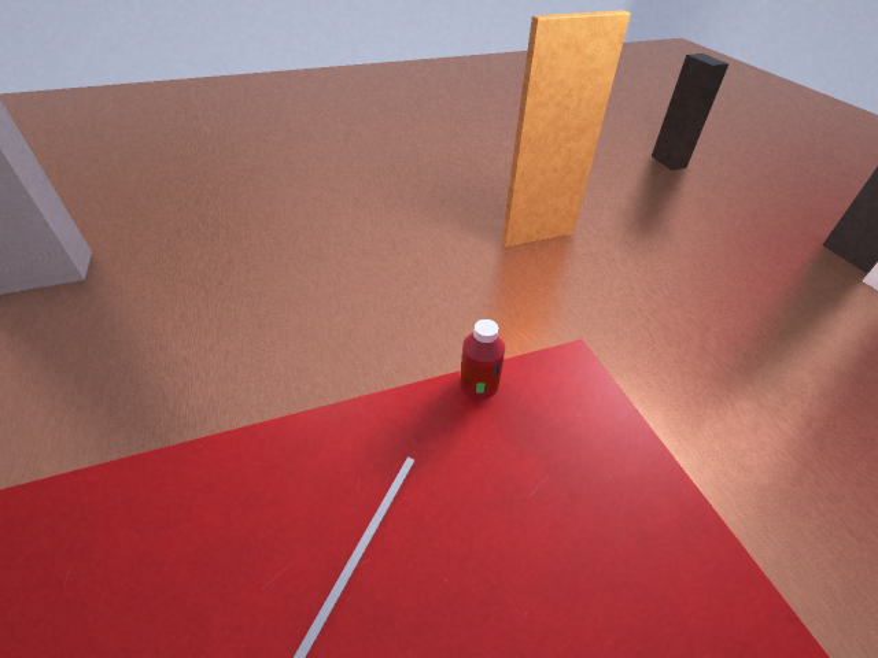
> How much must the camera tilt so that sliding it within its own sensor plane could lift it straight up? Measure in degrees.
approximately 45°
